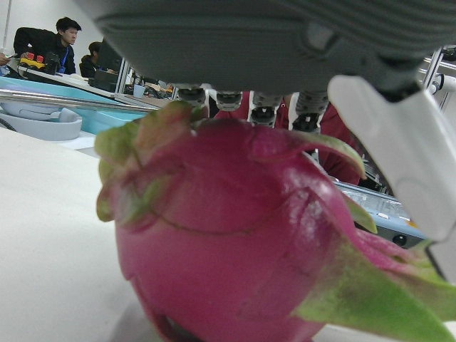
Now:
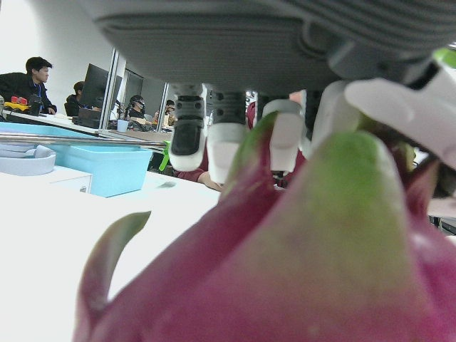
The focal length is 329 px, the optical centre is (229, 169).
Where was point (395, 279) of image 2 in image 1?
out of view
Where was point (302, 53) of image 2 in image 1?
on the gripper
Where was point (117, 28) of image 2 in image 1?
on the gripper
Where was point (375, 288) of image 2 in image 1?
out of view
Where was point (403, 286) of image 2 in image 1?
out of view
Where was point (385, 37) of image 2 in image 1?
on the gripper
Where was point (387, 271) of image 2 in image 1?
out of view
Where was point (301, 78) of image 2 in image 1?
on the gripper
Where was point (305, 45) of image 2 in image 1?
on the gripper
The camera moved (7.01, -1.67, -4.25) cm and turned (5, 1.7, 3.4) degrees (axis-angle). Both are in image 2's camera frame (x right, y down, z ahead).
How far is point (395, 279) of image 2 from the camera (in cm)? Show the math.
In image 1: out of view, so can't triangulate
Depth ≈ 7.3 cm
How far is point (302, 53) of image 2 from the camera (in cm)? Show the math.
In image 1: it moves with the camera, so can't triangulate
Depth ≈ 8.3 cm
